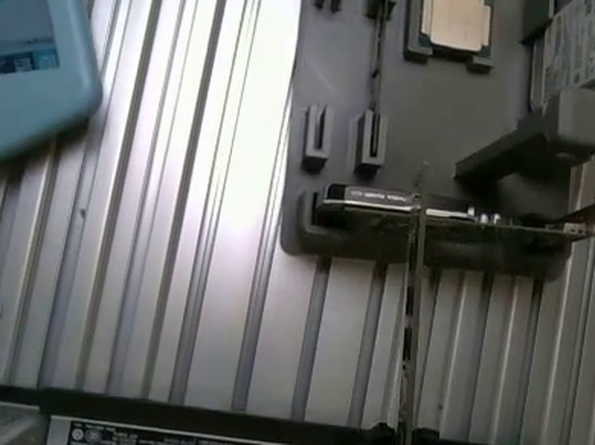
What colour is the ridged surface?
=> The ridged surface is silver-grey.
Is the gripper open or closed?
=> It can't be clearly told.
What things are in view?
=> A dark holder with slots, a thin board standing in it, a flat piece with a metallic top, a rounded device with a screen, and a ridged metal surface.
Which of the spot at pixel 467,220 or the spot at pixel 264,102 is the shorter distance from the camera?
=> spot at pixel 467,220
